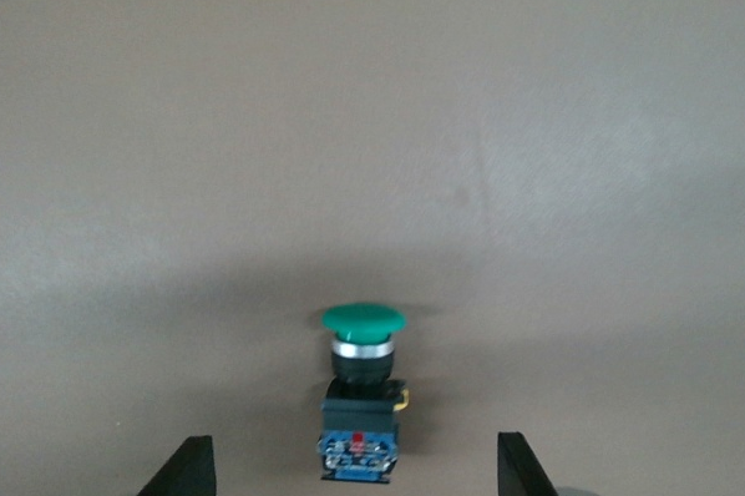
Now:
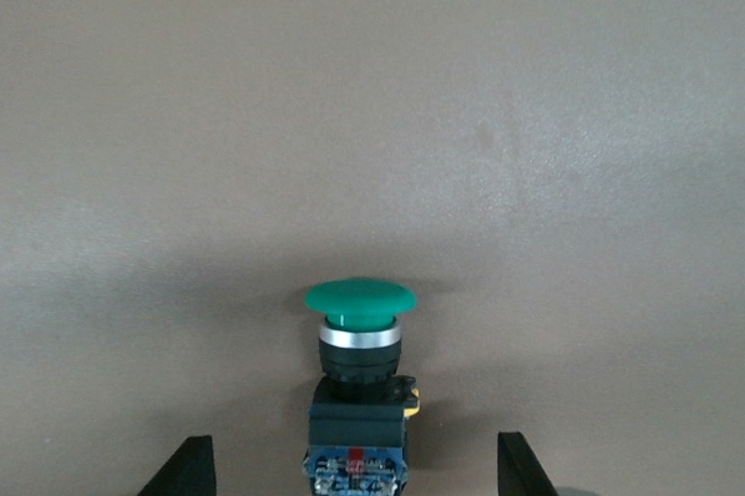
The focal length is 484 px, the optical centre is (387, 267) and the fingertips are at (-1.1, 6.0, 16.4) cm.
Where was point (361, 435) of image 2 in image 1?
[362, 423]
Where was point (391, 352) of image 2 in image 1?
[386, 360]
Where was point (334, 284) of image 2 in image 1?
[341, 308]
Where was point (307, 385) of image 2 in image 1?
[321, 384]
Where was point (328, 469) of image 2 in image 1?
[336, 448]
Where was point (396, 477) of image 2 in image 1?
[388, 456]
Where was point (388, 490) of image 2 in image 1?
[381, 466]
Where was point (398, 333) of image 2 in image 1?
[391, 346]
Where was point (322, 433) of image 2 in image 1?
[332, 421]
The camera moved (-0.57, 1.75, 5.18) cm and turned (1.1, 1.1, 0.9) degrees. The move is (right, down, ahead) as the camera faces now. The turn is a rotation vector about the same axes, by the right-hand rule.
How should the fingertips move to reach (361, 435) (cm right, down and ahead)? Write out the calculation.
Match in image 1: (362, 423)
Lens distortion: small
With the camera's turn undone = (362, 423) rotated by (-1.1, -1.1, -0.9) degrees = (355, 434)
Parallax in x = 355 - 361 = -6 px, too small to triangulate
Depth by eye ≈ 16.4 cm
Right of the camera = (x - centre x) · depth / focal length = (361 - 387) · 16.4 / 484 = -0.9 cm
Down from the camera = (y - centre y) · depth / focal length = (435 - 267) · 16.4 / 484 = 5.7 cm
Offset = (right, down, depth) - fingertips = (-0.9, 5.7, 16.4) - (-1.1, 6.0, 16.4) = (0.2, -0.3, 0.0) cm
Between the fingers? yes
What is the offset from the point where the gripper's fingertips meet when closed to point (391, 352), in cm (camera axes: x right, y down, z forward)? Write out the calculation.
Match in image 1: (386, 360)
Lens distortion: small
With the camera's turn undone = (386, 360) rotated by (-1.1, -1.1, -0.9) degrees = (378, 370)
Parallax in y = 370 - 352 = 18 px
Pixels from centre = 370 - 267 = 103 px
Depth = (focal length · move down - pixels from centre · move ahead) / parallax = (484 · 1.75 - 103 · 5.18) / 18 = (847 - 533.54) / 18 = 313.46 / 18 = 17.4 cm
Right of the camera = (x - centre x) · depth / focal length = (391 - 387) · 17.4 / 484 = 0.1 cm
Down from the camera = (y - centre y) · depth / focal length = (352 - 267) · 17.4 / 484 = 3.1 cm
Offset = (right, down, depth) - fingertips = (0.1, 3.1, 17.4) - (-1.1, 6.0, 16.4) = (1.2, -2.9, 1.0) cm
Between the fingers? no
